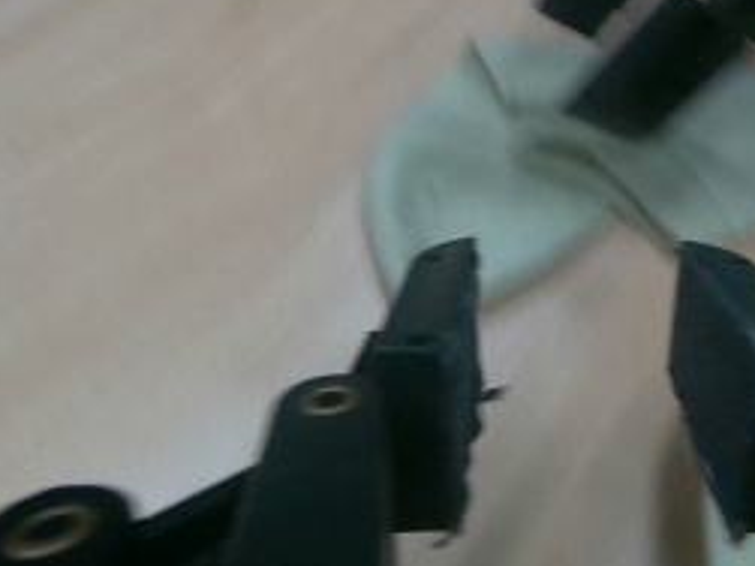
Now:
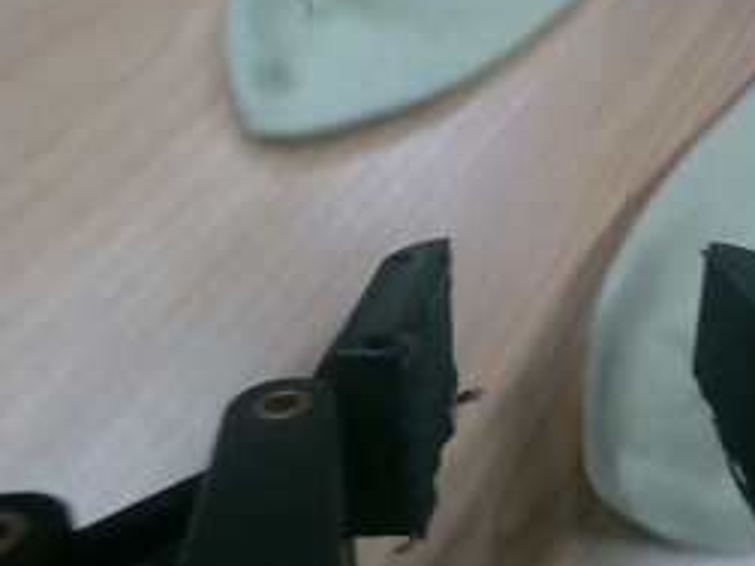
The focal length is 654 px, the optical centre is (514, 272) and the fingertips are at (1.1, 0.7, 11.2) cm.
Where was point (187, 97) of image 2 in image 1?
[337, 266]
